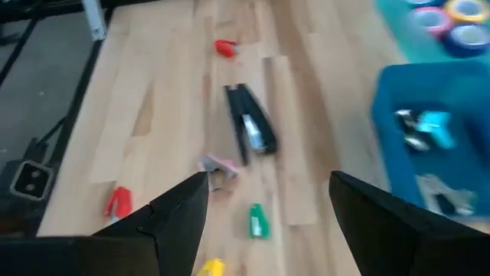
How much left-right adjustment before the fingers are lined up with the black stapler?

Left by 13 mm.

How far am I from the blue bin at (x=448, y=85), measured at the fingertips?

Approx. 350 mm.

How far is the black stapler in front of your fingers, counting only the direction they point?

Approx. 234 mm.

